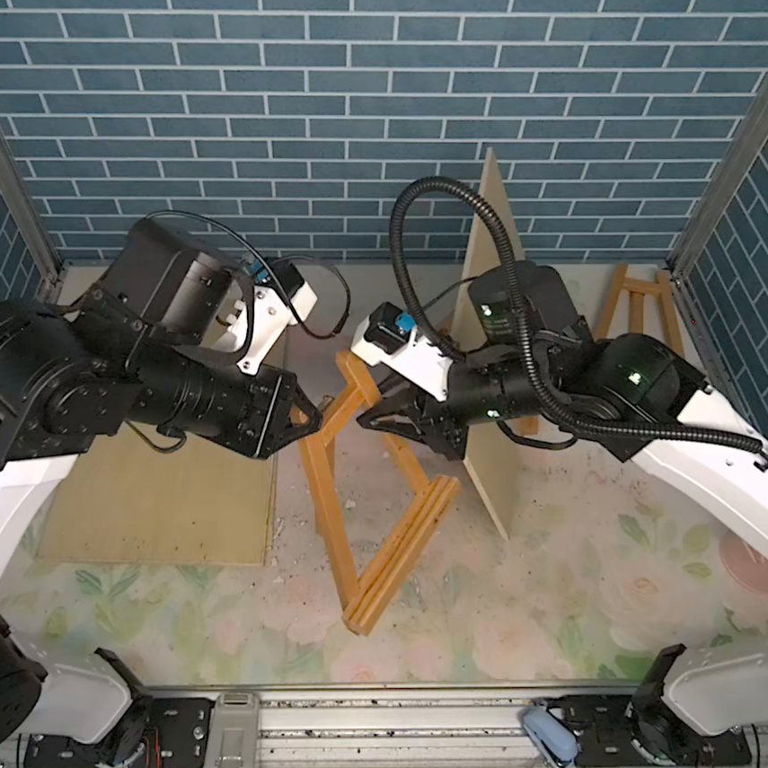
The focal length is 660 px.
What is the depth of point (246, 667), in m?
0.803
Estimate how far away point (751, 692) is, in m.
0.546
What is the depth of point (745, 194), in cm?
109.5
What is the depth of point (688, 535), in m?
0.912
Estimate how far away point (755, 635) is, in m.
0.831
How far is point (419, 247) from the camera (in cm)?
123.4
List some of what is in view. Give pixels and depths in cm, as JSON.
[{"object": "grey rail handle", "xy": [232, 754], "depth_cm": 72.3}]
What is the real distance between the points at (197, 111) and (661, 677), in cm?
94.3
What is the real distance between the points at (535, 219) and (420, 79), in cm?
36.2
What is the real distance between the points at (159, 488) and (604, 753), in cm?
63.5
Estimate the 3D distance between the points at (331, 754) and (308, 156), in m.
0.834
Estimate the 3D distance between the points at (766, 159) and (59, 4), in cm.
107.5
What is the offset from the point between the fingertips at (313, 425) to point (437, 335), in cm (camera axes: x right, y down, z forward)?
10.4, -7.7, -1.4
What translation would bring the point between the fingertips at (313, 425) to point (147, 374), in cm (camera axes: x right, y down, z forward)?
-9.7, -5.5, -14.8
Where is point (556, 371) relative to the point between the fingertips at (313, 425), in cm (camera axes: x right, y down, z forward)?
18.5, -5.1, -6.8
